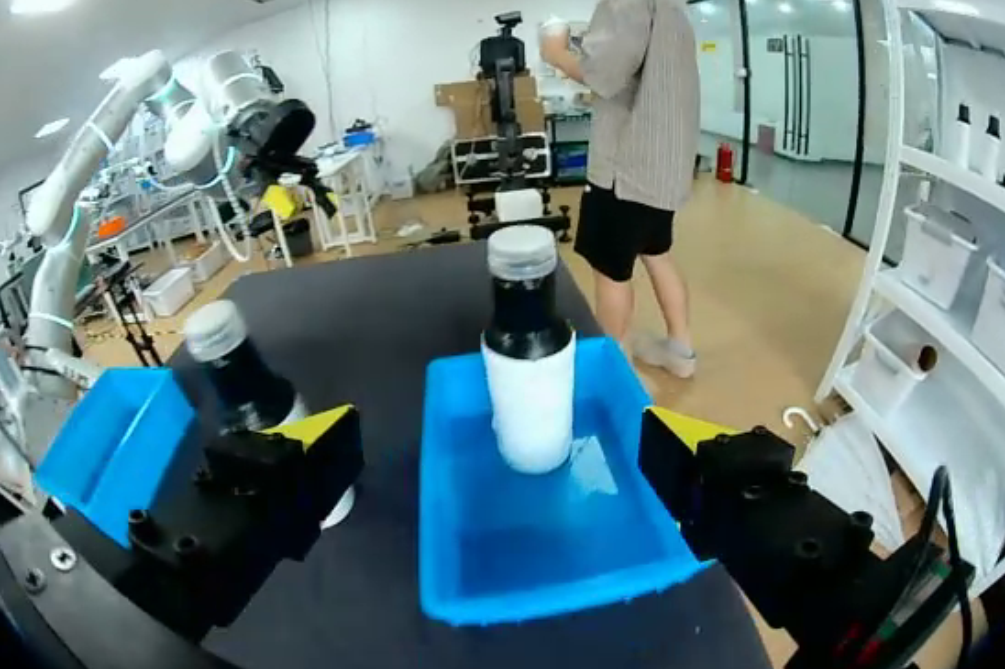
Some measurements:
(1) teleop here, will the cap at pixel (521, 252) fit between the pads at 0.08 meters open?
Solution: yes
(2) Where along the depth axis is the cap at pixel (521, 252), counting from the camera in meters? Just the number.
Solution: 0.216
